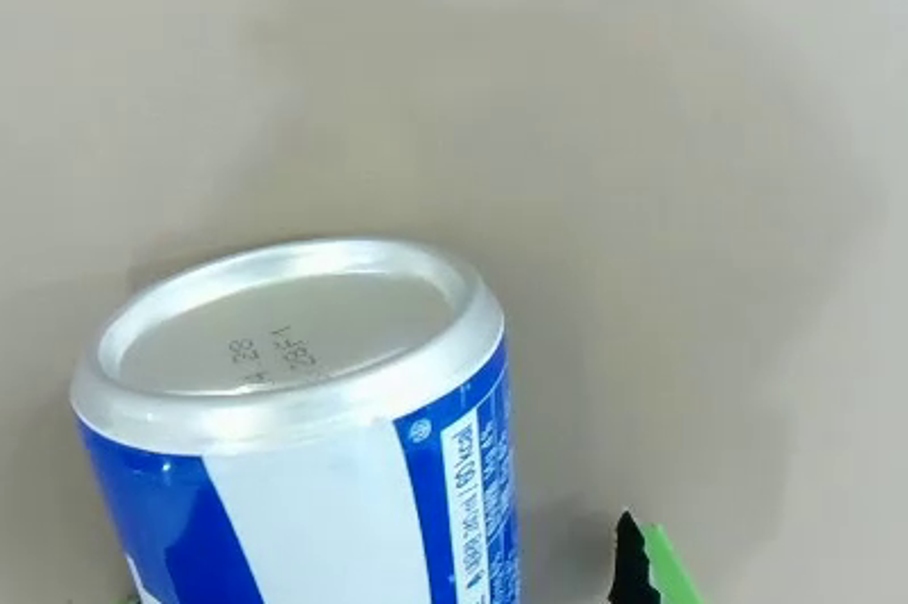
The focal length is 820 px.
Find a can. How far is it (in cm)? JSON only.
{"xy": [291, 409], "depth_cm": 7.4}
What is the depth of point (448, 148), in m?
0.11
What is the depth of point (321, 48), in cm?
10.7
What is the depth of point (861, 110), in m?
0.12
